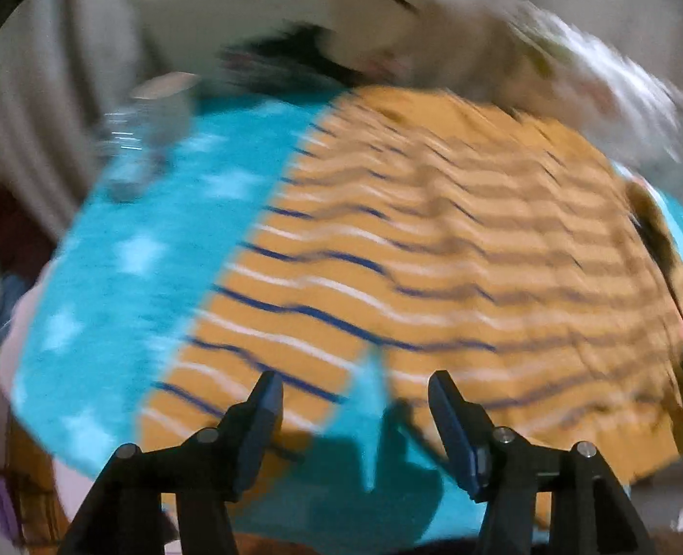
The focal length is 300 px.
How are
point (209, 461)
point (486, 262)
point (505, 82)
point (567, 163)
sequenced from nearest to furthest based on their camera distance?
point (209, 461), point (486, 262), point (567, 163), point (505, 82)

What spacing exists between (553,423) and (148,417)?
0.27 metres

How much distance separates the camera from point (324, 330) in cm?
18.5

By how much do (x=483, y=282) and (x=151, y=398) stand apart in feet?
0.82

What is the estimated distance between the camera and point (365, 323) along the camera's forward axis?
0.19 metres

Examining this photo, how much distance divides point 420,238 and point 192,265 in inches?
7.47

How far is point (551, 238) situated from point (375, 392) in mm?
224

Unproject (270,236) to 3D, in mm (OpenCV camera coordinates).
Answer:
(-58, -34, 237)

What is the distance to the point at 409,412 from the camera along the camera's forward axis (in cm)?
16.6

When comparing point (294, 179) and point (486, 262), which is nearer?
point (486, 262)

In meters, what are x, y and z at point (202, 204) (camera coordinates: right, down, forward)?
(-0.136, -0.073, 0.264)

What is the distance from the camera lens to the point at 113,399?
0.16 m

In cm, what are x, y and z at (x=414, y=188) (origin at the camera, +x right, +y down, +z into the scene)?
(6.7, -8.4, 26.5)

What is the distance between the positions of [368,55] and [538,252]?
316mm

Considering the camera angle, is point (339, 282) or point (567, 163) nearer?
point (339, 282)

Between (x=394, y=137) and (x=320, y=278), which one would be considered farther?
(x=394, y=137)

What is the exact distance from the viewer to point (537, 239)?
0.786 ft

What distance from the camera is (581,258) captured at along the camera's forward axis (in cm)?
23.6

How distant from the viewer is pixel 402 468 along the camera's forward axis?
5.91 inches

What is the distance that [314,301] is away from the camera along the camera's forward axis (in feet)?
0.63

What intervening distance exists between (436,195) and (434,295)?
98mm

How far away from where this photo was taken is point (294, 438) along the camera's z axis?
0.16 metres

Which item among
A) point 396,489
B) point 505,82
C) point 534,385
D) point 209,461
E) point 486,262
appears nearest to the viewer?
point 209,461
